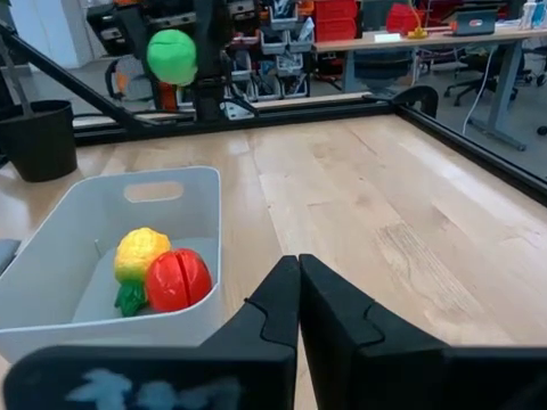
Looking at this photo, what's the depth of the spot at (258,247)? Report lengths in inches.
about 14.6 inches
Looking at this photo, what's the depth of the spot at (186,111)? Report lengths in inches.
about 29.6 inches
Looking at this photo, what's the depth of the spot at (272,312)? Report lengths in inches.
about 2.7 inches
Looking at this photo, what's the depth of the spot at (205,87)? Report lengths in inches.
about 26.3 inches
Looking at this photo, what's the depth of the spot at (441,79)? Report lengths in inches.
about 174.4 inches
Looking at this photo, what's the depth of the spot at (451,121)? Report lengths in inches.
about 130.8 inches
